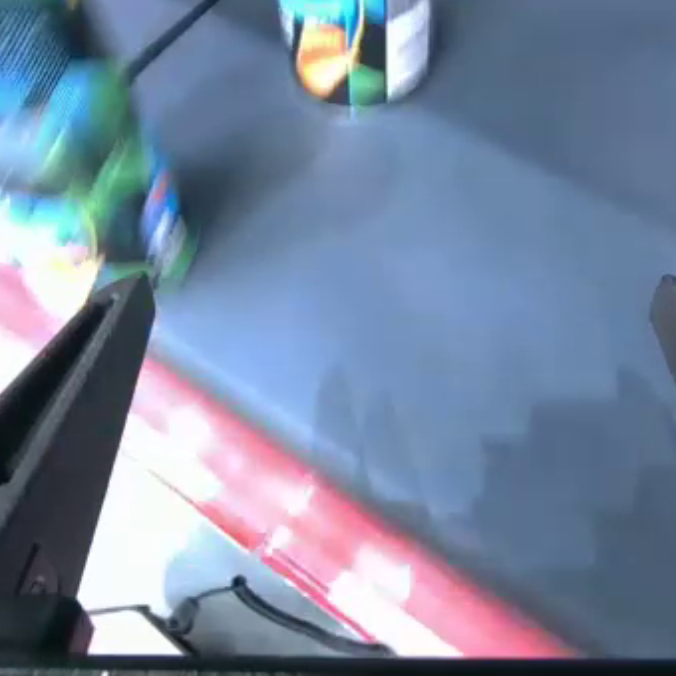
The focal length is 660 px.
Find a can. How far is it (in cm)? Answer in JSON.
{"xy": [354, 2], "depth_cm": 24.6}
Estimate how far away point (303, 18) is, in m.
0.26
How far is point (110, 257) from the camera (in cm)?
21.5
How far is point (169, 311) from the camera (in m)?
0.25
